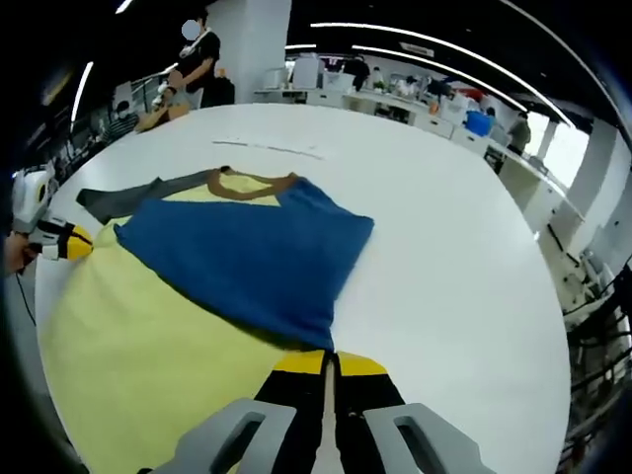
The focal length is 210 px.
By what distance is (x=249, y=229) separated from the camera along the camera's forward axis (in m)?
0.180

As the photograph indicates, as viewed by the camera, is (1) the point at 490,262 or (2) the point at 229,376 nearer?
(2) the point at 229,376

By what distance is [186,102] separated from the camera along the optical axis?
82.5cm

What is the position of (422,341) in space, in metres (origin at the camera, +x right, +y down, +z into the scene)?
(0.069, 0.063, 0.131)

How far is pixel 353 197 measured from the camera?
0.255 m

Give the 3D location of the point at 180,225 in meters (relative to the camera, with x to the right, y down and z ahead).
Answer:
(-0.151, -0.029, 0.178)

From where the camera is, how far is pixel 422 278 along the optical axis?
174 mm

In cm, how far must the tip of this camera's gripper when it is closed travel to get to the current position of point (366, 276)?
6.1

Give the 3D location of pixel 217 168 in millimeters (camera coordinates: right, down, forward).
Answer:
(-172, -135, 281)

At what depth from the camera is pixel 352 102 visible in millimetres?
2001

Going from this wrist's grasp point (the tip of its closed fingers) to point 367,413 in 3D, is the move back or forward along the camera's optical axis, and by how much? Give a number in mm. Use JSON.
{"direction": "back", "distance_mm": 75}

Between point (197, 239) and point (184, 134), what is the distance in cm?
57.6

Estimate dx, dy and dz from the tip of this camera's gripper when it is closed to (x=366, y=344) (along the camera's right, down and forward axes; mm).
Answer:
(16, 6, 3)

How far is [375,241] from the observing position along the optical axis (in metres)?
0.202

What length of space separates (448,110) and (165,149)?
7.215ft

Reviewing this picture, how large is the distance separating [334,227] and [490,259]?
199mm

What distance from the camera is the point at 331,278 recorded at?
15.3 cm

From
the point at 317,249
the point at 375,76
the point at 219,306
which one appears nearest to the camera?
the point at 219,306

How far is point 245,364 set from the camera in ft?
0.357

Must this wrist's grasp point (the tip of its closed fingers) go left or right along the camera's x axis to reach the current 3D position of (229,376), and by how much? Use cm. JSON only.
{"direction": "left", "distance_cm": 7.0}

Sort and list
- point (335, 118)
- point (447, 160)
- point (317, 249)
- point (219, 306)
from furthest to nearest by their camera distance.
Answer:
point (335, 118), point (447, 160), point (317, 249), point (219, 306)

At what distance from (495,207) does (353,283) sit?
35.7 centimetres

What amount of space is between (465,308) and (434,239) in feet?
0.294

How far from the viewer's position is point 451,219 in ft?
0.810

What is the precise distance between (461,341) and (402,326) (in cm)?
5.4

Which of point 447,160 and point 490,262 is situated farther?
point 447,160

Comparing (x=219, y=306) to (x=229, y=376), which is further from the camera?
(x=219, y=306)
